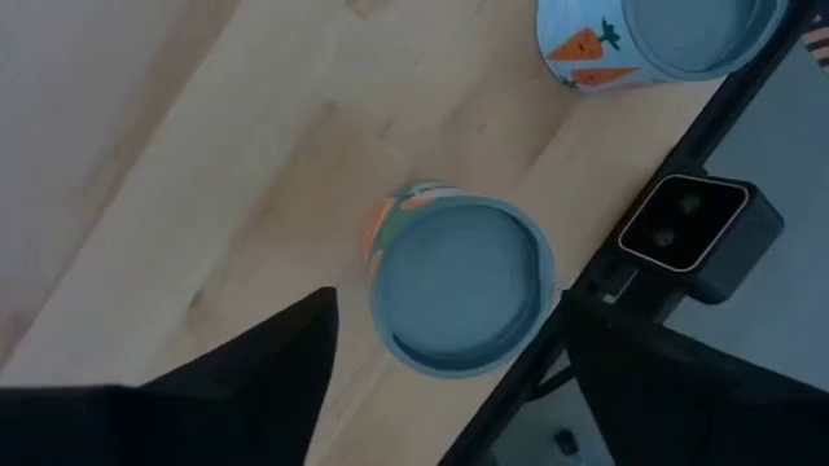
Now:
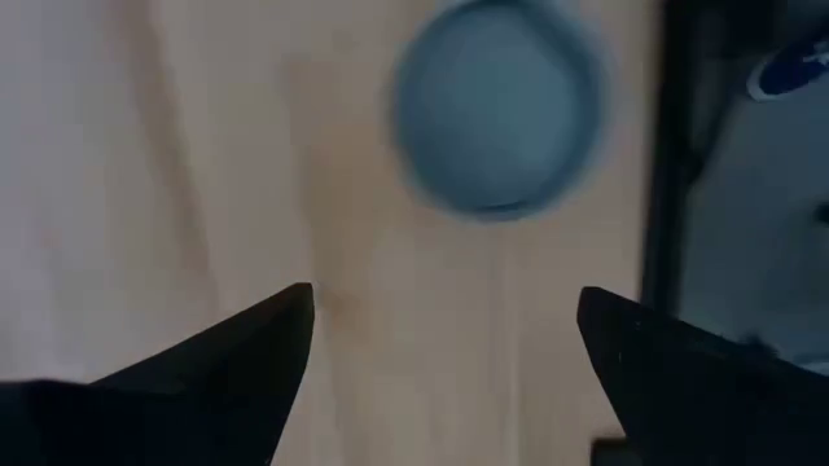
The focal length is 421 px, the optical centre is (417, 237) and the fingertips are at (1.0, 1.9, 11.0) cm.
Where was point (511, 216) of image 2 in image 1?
[400, 353]
